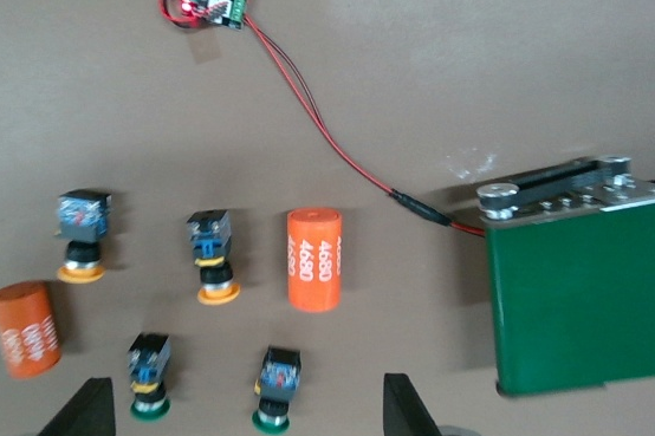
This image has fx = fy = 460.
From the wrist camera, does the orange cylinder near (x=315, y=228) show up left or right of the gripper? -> Right
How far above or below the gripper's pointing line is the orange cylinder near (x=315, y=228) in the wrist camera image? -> 1.2 inches up
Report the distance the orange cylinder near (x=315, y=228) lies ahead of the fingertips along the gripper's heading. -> 8.2 inches
